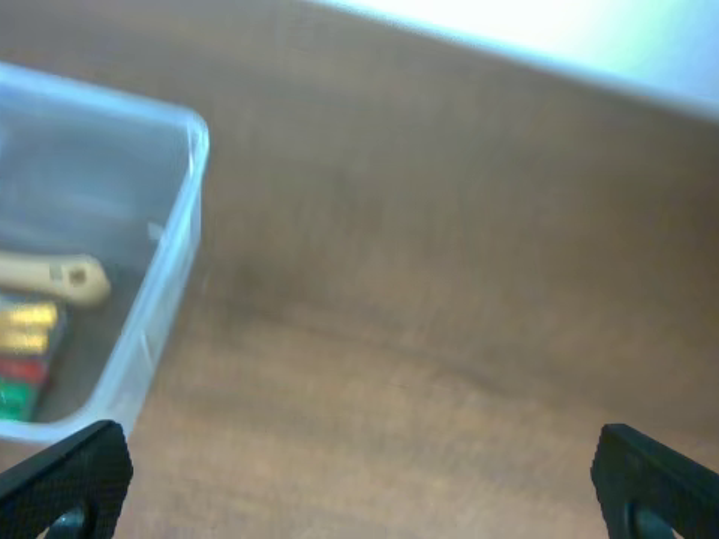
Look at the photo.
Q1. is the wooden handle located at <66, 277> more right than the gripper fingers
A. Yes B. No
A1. B

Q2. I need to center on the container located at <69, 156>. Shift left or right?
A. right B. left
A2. B

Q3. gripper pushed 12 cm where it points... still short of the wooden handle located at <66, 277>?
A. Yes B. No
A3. A

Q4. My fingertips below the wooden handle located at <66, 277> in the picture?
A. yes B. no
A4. A

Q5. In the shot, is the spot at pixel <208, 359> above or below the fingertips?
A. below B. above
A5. B

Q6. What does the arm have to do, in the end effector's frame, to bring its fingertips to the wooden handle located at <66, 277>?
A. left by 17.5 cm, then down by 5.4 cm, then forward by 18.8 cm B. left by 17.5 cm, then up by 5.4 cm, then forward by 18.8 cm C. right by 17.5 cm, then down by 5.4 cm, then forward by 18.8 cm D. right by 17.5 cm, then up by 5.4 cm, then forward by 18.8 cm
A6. A

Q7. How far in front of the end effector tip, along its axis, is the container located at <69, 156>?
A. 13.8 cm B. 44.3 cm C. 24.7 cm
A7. C

